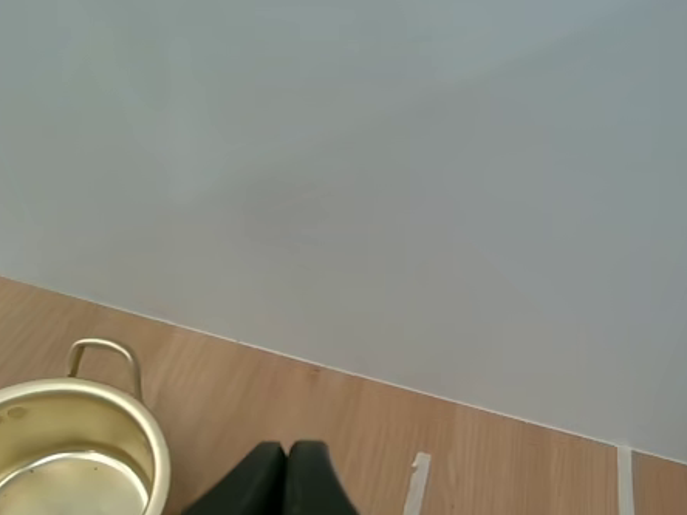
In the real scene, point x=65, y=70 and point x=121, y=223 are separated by 0.128 m, point to point.
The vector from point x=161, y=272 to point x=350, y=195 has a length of 0.204 m.
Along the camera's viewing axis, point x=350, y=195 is 0.399 m out.
